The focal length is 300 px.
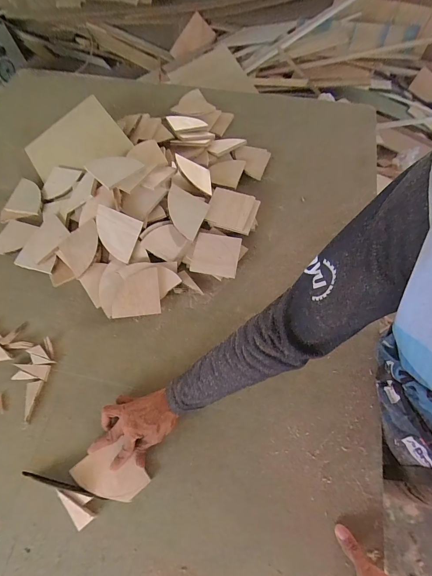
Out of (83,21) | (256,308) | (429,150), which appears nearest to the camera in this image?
(256,308)

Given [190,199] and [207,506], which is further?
[190,199]

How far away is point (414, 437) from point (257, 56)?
62.81 inches

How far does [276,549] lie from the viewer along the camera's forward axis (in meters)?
0.47

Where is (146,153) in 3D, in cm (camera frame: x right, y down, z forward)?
(-17.5, -33.9, 76.3)

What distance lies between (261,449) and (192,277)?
361mm

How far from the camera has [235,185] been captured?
0.77 m

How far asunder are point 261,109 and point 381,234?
880 mm

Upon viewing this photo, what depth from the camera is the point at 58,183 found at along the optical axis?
78.1cm

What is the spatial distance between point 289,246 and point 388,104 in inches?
46.38

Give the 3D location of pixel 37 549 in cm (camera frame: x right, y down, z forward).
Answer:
(-28.0, 40.9, 47.6)

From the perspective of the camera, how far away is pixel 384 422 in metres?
0.52

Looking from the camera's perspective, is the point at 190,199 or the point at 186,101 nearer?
the point at 190,199

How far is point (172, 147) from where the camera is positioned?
812mm

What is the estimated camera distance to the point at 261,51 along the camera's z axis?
136.2cm

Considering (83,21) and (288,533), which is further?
(83,21)

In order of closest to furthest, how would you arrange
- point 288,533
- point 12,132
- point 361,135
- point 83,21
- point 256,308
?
point 288,533, point 256,308, point 361,135, point 12,132, point 83,21

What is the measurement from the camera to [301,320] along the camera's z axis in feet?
1.21

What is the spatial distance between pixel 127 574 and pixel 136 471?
0.14 meters

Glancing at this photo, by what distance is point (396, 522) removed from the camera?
107.9 cm

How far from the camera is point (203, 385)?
476 millimetres

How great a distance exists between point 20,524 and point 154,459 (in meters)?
0.23

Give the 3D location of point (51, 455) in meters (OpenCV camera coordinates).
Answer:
(-0.289, 0.296, 0.534)
